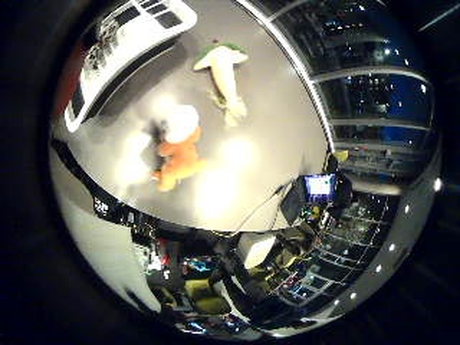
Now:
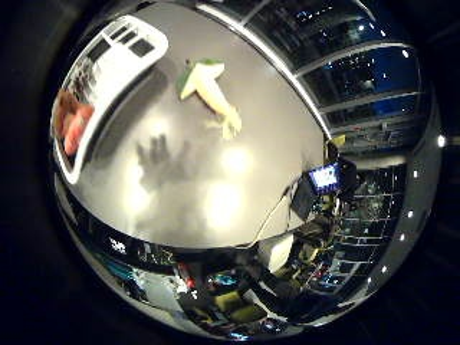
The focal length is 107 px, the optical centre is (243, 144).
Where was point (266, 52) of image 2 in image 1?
[289, 52]
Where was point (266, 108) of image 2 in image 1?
[276, 104]
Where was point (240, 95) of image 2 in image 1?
[254, 85]
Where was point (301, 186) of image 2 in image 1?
[294, 188]
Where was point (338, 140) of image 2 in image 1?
[341, 154]
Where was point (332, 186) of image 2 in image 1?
[325, 196]
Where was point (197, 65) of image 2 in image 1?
[219, 47]
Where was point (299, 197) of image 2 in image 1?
[290, 199]
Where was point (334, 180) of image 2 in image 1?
[327, 191]
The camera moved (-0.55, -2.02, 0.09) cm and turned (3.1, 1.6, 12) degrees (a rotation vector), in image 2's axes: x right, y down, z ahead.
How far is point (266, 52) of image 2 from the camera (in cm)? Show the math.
Same point in image 1: (289, 52)
Lens distortion: too large to triangulate
Depth ≈ 123.8 cm
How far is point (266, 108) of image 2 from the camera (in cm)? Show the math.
Same point in image 1: (276, 104)
Lens distortion: small
Without the rotation = (276, 104) rotated by (-3.1, -1.6, -12) degrees = (264, 105)
Parallax in y = 105 - 108 = -3 px, too small to triangulate
Depth ≈ 49.2 cm
